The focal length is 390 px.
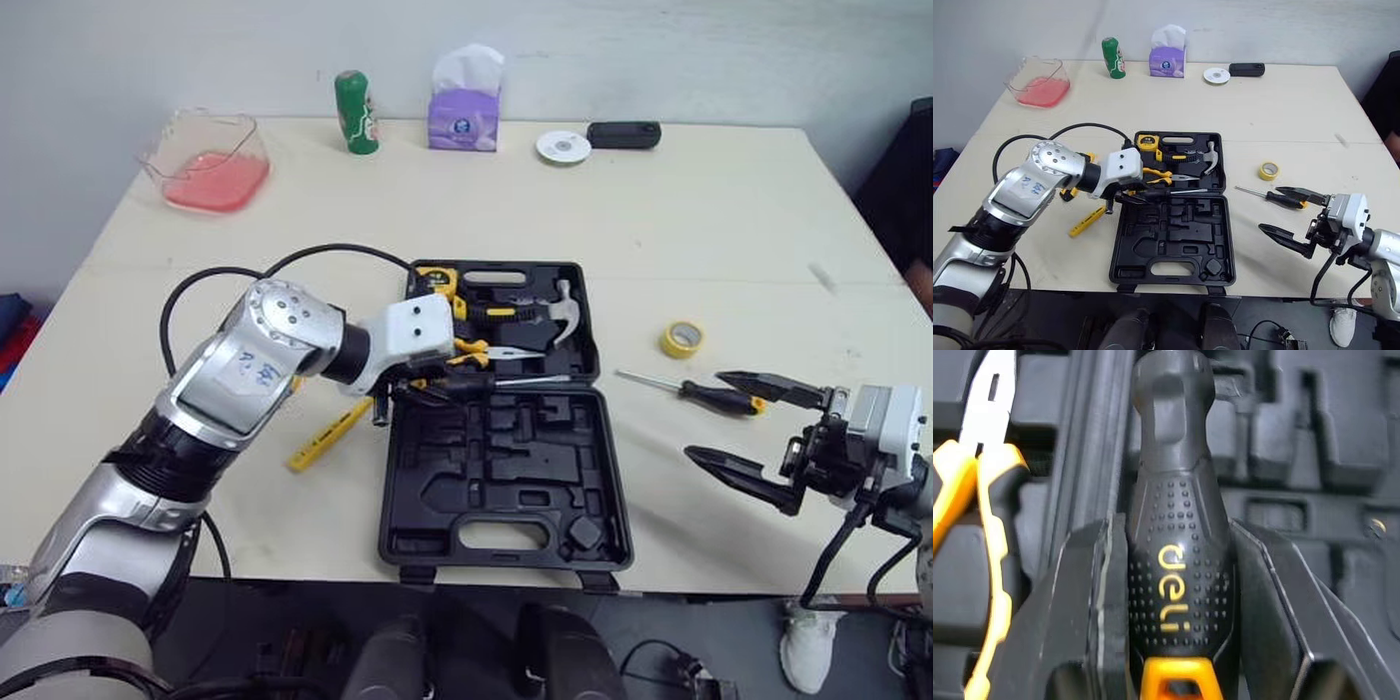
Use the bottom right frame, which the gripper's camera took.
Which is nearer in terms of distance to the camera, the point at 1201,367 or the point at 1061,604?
the point at 1061,604

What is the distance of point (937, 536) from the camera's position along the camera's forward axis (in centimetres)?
13.2

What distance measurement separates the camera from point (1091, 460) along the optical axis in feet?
0.435

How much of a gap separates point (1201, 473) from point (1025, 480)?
7.7cm

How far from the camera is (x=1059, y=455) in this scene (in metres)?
0.132

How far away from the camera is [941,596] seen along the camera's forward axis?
0.129 m

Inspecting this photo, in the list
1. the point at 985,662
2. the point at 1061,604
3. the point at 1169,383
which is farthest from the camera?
the point at 985,662

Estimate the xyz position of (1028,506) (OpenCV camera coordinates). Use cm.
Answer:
(-4.8, -0.7, 13.3)

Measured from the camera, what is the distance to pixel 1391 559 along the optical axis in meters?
0.142

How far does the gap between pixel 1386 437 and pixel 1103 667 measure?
13.7cm

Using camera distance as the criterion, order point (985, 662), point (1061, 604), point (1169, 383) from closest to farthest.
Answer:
point (1061, 604), point (1169, 383), point (985, 662)

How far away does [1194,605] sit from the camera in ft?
0.241

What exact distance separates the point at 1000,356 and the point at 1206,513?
11.3 centimetres

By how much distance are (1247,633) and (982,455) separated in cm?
11.0

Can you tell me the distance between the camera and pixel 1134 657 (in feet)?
0.247

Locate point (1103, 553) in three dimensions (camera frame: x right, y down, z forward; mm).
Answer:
(-12, 5, 73)

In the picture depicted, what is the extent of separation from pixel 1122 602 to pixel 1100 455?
0.264ft

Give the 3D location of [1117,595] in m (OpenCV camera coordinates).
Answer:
(-0.008, 0.012, 0.064)

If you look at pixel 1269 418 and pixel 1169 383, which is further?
pixel 1269 418

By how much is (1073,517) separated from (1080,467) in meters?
0.017

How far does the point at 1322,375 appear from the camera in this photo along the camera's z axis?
14.7cm

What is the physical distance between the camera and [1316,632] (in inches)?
2.32

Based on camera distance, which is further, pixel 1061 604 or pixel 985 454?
pixel 985 454
